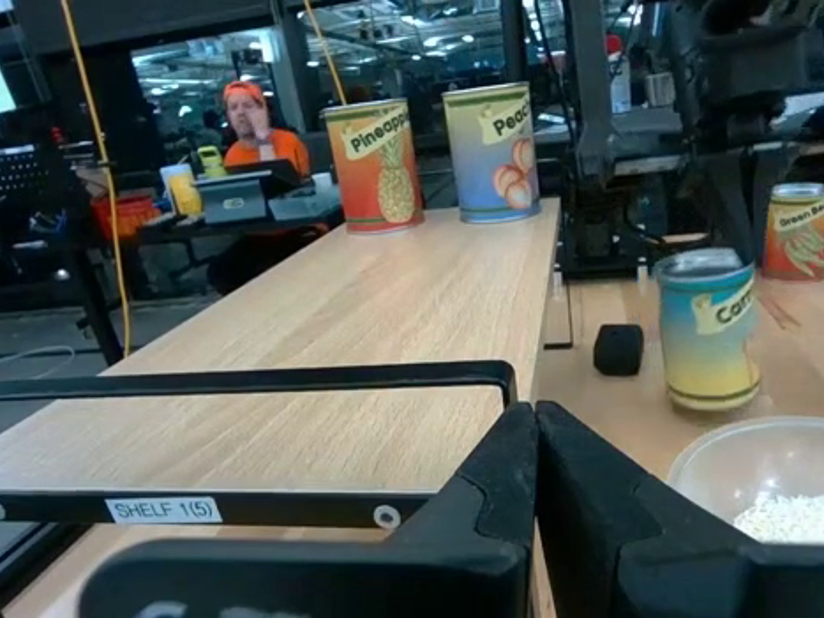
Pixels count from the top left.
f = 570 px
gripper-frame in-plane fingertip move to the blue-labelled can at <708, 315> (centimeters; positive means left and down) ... -14.6, 7.1
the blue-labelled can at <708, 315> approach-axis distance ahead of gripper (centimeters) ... 26.9
